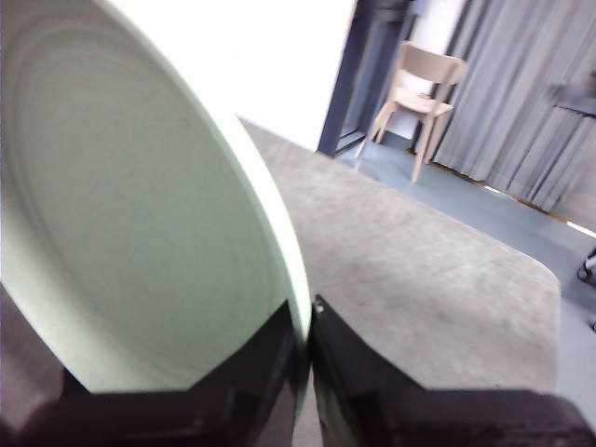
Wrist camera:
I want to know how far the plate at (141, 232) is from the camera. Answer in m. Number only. 0.162
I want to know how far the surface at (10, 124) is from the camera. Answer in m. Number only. 0.170
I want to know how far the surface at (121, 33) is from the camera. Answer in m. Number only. 0.120
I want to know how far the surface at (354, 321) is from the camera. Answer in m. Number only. 0.517
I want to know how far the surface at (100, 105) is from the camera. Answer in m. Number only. 0.141
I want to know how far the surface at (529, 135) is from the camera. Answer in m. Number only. 2.855
